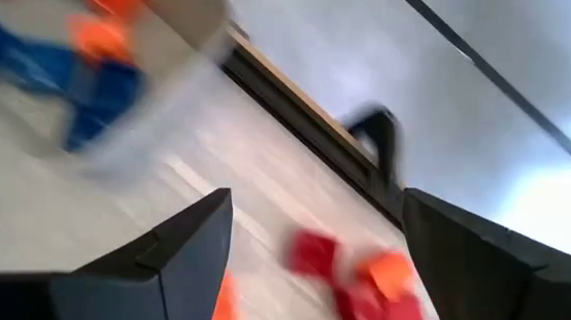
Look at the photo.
Prompt: What distance separates pixel (220,119) from the camera?
Response: It's 0.263 m away.

Prompt: Is pixel (150,259) or pixel (275,304) the nearer one?
Response: Pixel (150,259), I think.

Prompt: Depth to pixel (208,131), please.
Response: I'd say 0.259 m.

Prompt: What's the range from the camera to pixel (338,205)?
Response: I'd estimate 0.277 m.

Prompt: distance from camera to pixel (106,4)?
Response: The camera is 0.231 m from pixel (106,4).

